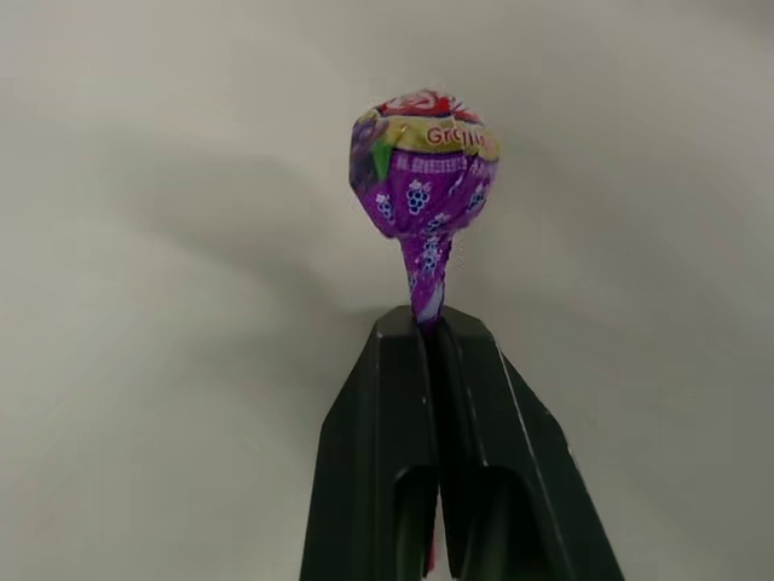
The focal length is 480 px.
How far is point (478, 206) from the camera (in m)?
0.085
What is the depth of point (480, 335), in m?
0.079
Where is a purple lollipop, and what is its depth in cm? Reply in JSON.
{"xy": [423, 171], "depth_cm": 8.0}
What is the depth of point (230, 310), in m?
0.103
